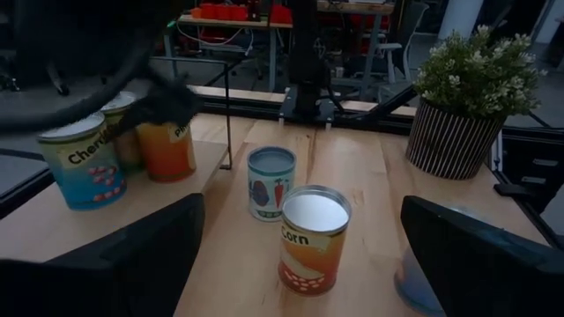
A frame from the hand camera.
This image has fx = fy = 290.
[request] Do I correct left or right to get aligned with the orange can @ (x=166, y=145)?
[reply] Left.
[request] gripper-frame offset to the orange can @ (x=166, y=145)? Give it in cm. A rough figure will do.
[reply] Left: 16 cm, down: 5 cm, forward: 24 cm.
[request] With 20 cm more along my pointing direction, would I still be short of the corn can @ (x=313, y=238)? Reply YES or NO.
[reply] NO.
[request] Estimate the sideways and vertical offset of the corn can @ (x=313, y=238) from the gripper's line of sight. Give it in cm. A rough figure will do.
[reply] Right: 2 cm, down: 10 cm.
